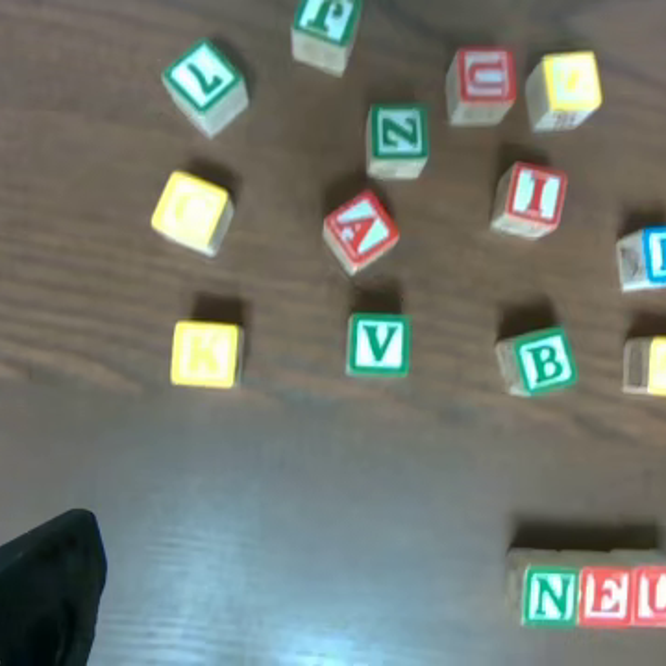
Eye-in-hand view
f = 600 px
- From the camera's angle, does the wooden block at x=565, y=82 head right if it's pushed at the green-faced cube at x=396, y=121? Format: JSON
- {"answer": "no"}
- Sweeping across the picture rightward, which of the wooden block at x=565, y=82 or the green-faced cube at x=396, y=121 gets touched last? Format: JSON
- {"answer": "the wooden block"}
